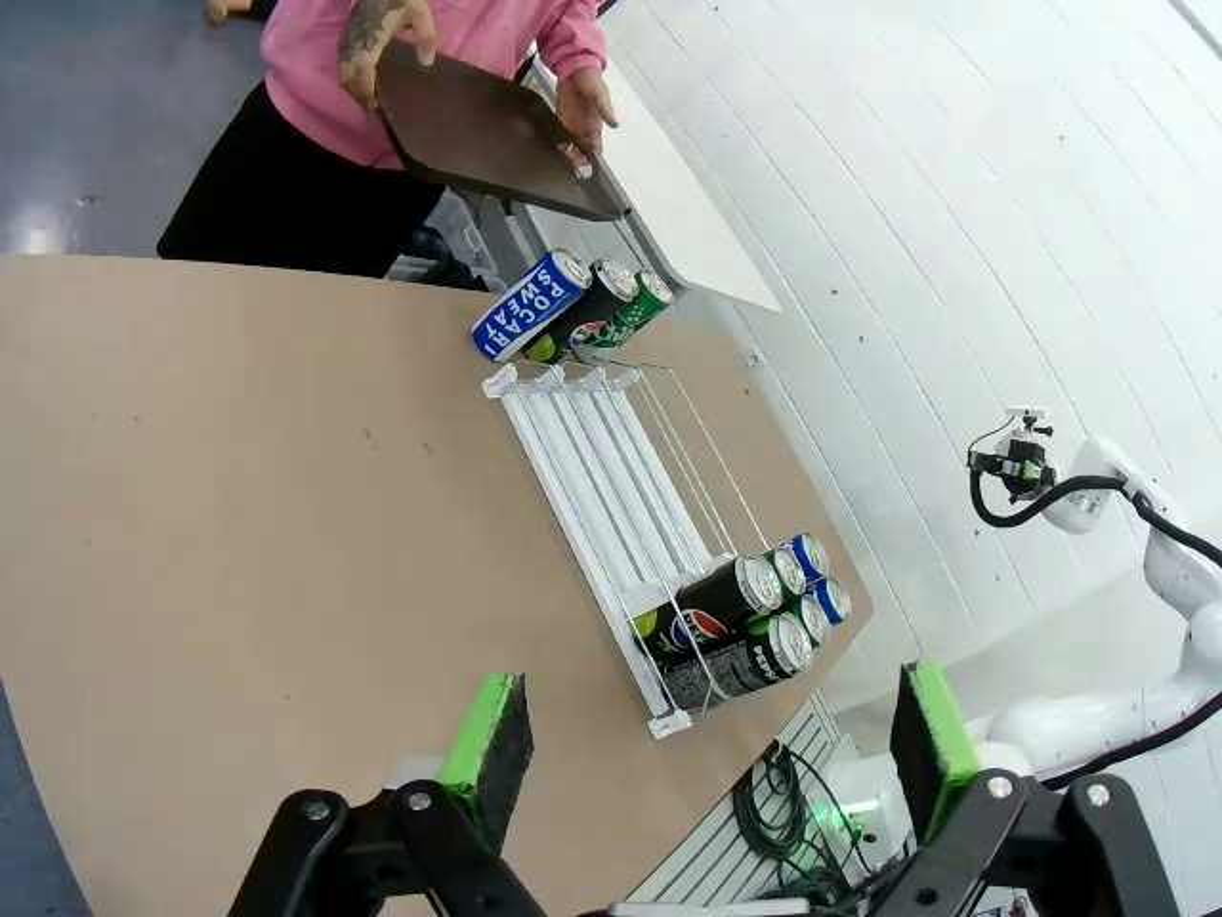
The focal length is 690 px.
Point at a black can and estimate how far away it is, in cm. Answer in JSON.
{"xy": [774, 650], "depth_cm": 54.4}
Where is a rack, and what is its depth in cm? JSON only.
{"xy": [634, 535], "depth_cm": 71.9}
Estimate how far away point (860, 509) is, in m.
2.03
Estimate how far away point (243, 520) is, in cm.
41.6
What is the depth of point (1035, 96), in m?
1.59
